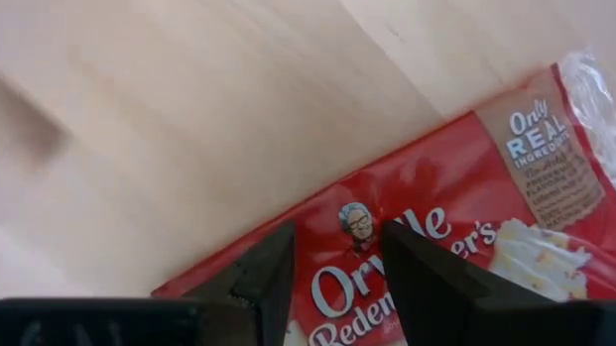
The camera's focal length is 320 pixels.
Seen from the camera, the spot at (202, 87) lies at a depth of 3.2 inches.
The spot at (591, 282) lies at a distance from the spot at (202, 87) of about 5.1 inches.
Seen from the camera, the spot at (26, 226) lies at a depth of 3.3 inches.
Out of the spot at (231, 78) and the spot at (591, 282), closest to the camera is the spot at (231, 78).
